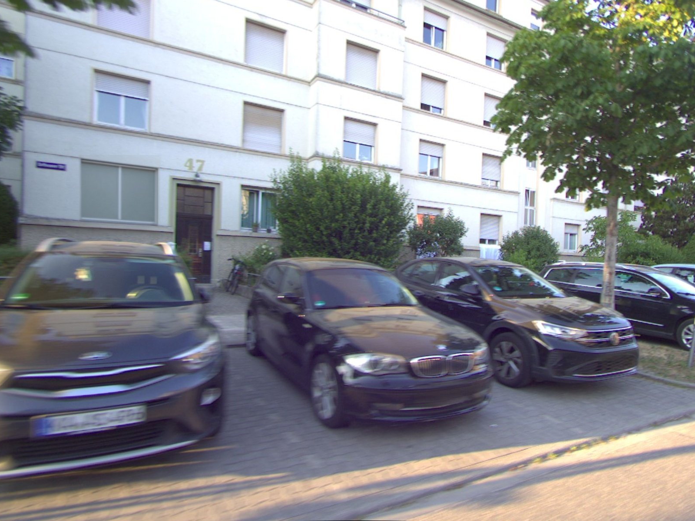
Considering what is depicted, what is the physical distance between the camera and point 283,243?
54.5 ft

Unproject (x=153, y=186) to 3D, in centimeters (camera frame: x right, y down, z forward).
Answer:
(-659, -241, 1476)

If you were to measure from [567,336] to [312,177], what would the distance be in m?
10.5

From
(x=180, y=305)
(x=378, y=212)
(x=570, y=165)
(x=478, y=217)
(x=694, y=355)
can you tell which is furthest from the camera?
(x=478, y=217)

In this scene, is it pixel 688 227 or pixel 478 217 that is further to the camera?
pixel 688 227

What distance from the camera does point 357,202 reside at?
44.2ft

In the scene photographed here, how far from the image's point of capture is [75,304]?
3317mm

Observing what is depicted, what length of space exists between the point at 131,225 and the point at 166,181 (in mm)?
1825

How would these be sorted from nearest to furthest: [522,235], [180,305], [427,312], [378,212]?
[180,305] < [427,312] < [378,212] < [522,235]

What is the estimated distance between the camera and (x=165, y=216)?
49.2ft

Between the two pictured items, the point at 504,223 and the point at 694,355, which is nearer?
the point at 694,355

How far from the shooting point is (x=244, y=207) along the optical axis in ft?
55.8

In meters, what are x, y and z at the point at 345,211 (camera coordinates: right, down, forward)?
(-0.04, -1.44, 13.14)

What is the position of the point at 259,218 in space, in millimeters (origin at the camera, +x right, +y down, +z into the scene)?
(-3505, -1609, 17186)

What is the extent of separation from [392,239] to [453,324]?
1040cm

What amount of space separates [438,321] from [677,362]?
14.4 feet

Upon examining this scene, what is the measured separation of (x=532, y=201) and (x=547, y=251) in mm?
6342

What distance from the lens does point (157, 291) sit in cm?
425

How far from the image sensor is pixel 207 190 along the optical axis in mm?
16936

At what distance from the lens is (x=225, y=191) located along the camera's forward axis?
1591cm

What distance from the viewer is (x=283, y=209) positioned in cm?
1372

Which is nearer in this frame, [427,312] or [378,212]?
[427,312]

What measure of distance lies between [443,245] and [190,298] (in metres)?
15.8
